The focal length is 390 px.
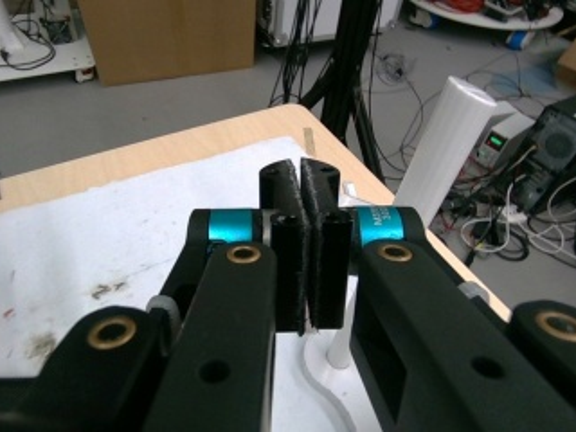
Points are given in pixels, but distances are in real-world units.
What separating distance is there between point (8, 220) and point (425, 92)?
1943 millimetres

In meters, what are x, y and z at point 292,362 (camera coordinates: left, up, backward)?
(-0.003, -0.123, -0.328)

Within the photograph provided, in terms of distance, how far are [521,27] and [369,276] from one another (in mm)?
2782

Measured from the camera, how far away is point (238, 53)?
6.114 ft

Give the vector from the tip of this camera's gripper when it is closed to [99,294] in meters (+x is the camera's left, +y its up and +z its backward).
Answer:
(0.177, -0.064, -0.239)

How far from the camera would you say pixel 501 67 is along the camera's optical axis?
7.272 ft

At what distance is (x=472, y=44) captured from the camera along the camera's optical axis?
2.390 metres

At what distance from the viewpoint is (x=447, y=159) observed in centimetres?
16.3

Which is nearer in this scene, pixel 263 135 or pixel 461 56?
pixel 263 135

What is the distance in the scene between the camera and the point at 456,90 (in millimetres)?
146

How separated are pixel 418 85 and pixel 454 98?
2050mm

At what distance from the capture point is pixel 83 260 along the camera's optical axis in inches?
14.70

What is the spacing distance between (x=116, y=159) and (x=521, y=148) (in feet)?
4.443

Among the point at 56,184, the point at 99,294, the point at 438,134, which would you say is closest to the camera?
the point at 438,134

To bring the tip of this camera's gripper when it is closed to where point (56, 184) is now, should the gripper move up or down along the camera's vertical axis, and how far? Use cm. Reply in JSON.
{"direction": "up", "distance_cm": 4.7}

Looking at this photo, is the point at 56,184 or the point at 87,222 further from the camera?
the point at 56,184

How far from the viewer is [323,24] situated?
72.43 inches

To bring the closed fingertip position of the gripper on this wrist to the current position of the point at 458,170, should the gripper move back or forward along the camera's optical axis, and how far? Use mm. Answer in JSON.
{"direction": "forward", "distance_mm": 55}

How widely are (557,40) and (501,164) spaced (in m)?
1.608

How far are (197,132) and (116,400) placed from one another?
21.30 inches

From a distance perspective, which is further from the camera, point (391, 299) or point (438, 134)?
point (438, 134)

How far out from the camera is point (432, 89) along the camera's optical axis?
1.995m

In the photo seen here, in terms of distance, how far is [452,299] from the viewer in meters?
0.064

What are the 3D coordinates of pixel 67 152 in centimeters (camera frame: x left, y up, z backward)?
(83.5, 24.2, -142.2)

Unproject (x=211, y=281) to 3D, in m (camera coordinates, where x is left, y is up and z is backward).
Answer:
(0.013, -0.011, -0.067)

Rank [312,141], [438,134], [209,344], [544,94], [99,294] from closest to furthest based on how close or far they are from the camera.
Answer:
[209,344] < [438,134] < [99,294] < [312,141] < [544,94]

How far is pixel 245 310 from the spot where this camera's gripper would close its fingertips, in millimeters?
54
